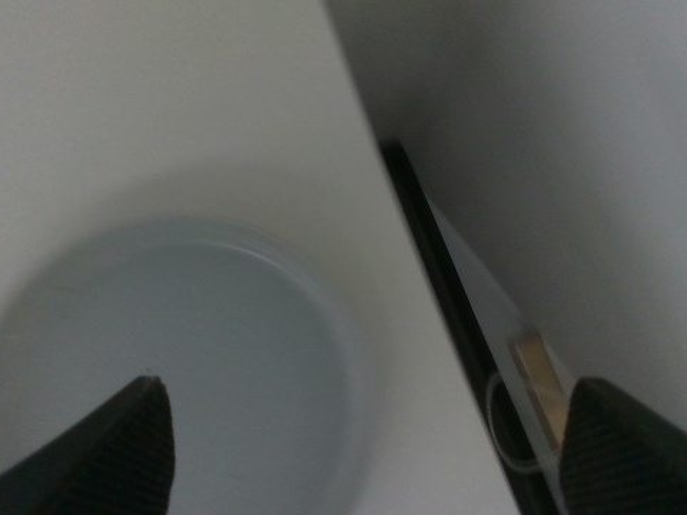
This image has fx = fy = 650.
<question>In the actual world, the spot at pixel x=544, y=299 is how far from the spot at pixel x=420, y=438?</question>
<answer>A string stretched from the spot at pixel x=544, y=299 to the spot at pixel x=420, y=438 would measure 0.414 m.</answer>
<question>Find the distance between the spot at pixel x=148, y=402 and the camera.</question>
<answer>The distance between the lens and the spot at pixel x=148, y=402 is 0.105 m.</answer>
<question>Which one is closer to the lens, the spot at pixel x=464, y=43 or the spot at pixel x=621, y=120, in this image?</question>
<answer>Of the two, the spot at pixel x=464, y=43 and the spot at pixel x=621, y=120, the one nearest the camera is the spot at pixel x=621, y=120.</answer>
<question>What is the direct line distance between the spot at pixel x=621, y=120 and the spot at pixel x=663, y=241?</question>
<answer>Measured point to point, the spot at pixel x=621, y=120 and the spot at pixel x=663, y=241 are 0.084 m apart.</answer>
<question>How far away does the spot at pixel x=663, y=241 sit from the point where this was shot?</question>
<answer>The camera is separated from the spot at pixel x=663, y=241 by 0.432 m.</answer>
